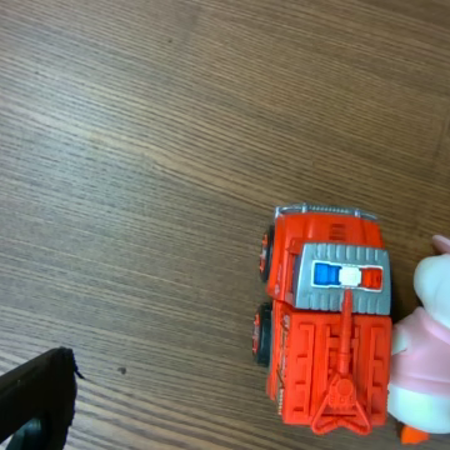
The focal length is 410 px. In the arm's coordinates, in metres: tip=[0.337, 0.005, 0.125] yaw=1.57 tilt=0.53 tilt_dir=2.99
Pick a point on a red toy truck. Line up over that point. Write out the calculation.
Red toy truck: pixel (324, 323)
Going straight down, the gripper lands at: (251, 300)
Error right in the picture ≈ 0.028 m
Error up in the picture ≈ -0.001 m
Picture right, in the arm's axes = (cos(yaw), sin(yaw)) = (cos(1.57), sin(1.57)) = (0.001, 1.000)
Picture up, in the arm's axes = (-sin(yaw), cos(yaw)) = (-1.000, 0.001)
Move = error right × picture right + error up × picture up = 0.028 × (0.001, 1.000) + (-0.001) × (-1.000, 0.001) = (0.001, 0.028) m
Target = tip + move = (0.337, 0.005) + (0.001, 0.028) = (0.338, 0.033) m
Distance to move = √(0.001² + 0.028²) = 0.028 m
Already lined up (within 0.02 m)? 0.028 ≥ 0.02, so no
